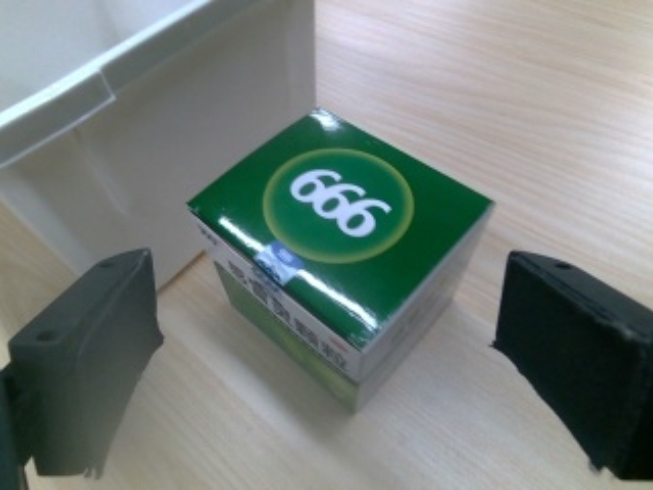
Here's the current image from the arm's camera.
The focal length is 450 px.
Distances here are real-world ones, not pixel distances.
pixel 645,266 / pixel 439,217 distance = 14 cm.
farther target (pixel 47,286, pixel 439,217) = Pixel 47,286.
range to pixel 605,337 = 7 cm.
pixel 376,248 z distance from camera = 15 cm.
